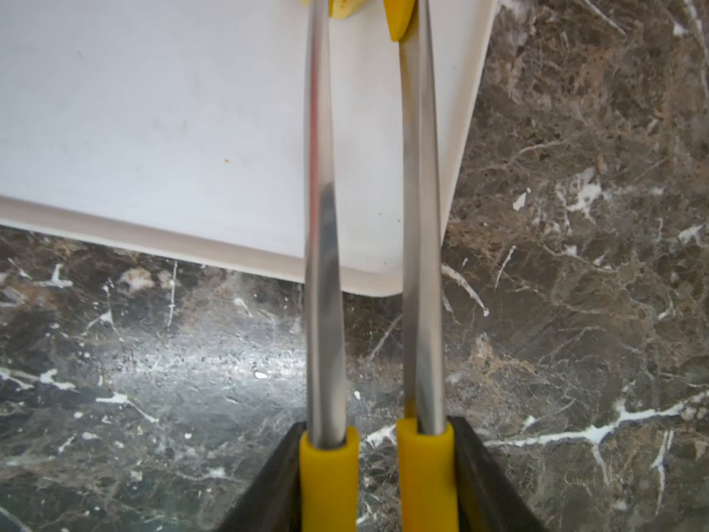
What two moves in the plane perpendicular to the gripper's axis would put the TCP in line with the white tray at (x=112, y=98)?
left by 0.124 m and up by 0.090 m
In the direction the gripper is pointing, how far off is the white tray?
about 0.091 m
